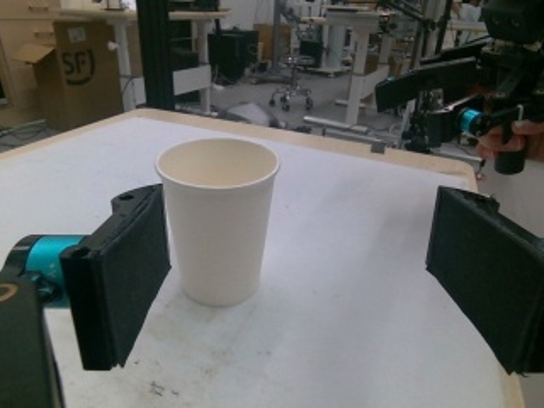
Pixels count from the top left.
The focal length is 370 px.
Of point 158,138 and the cup located at 218,221, the more distant from the viewpoint is point 158,138.
Point 232,55 lies at roughly 393.8 cm from the camera.
The distance between the lens and point 9,165 is 40.5 cm.
Relative to the camera, point 184,274 sits at a depth of 23.3 cm.
The estimated depth of point 490,233 from the camera is 8.1 cm.
The scene depth at point 62,70 is 215.8 cm.
